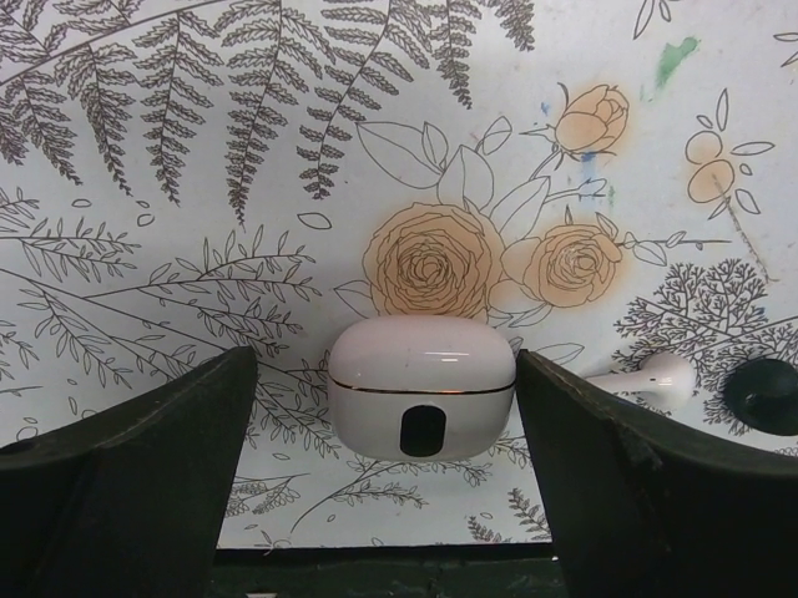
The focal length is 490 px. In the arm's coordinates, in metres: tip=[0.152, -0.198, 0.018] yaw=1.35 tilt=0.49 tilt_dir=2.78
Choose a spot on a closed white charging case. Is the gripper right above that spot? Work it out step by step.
Closed white charging case: pixel (423, 385)
Going straight down, the gripper lands at: (384, 362)
Offset right in the image: about 0.010 m
Offset up in the image: about 0.003 m
Image right, in the arm's axes = (cos(yaw), sin(yaw)) = (cos(1.35), sin(1.35)) = (0.219, 0.976)
Image up, in the arm's axes = (-sin(yaw), cos(yaw)) = (-0.976, 0.219)
Move = offset right * image right + offset up * image up = 0.010 * (0.219, 0.976) + 0.003 * (-0.976, 0.219) = (-0.001, 0.010) m
Goal = tip + move = (0.152, -0.198) + (-0.001, 0.010) = (0.151, -0.188) m
Length of the move = sqrt((-0.001)^2 + 0.010^2) = 0.010 m
Lined up (within 0.02 m)? 0.010 < 0.02, so yes
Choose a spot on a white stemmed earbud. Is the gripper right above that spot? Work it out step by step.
White stemmed earbud: pixel (655, 375)
Going straight down, the gripper lands at: (384, 362)
Offset right in the image: about 0.080 m
Offset up in the image: about -0.001 m
Image right, in the arm's axes = (cos(yaw), sin(yaw)) = (cos(1.35), sin(1.35)) = (0.219, 0.976)
Image up, in the arm's axes = (-sin(yaw), cos(yaw)) = (-0.976, 0.219)
Move = offset right * image right + offset up * image up = 0.080 * (0.219, 0.976) + (-0.001) * (-0.976, 0.219) = (0.018, 0.078) m
Goal = tip + move = (0.152, -0.198) + (0.018, 0.078) = (0.170, -0.120) m
Length of the move = sqrt(0.018^2 + 0.078^2) = 0.080 m
Lined up (within 0.02 m)? 0.080 >= 0.02, so no
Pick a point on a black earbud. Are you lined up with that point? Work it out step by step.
Black earbud: pixel (761, 396)
Going straight down, the gripper lands at: (384, 362)
Offset right in the image: about 0.122 m
Offset up in the image: about -0.013 m
Image right, in the arm's axes = (cos(yaw), sin(yaw)) = (cos(1.35), sin(1.35)) = (0.219, 0.976)
Image up, in the arm's axes = (-sin(yaw), cos(yaw)) = (-0.976, 0.219)
Move = offset right * image right + offset up * image up = 0.122 * (0.219, 0.976) + (-0.013) * (-0.976, 0.219) = (0.039, 0.116) m
Goal = tip + move = (0.152, -0.198) + (0.039, 0.116) = (0.191, -0.082) m
Length of the move = sqrt(0.039^2 + 0.116^2) = 0.122 m
Lined up (within 0.02 m)? 0.122 >= 0.02, so no
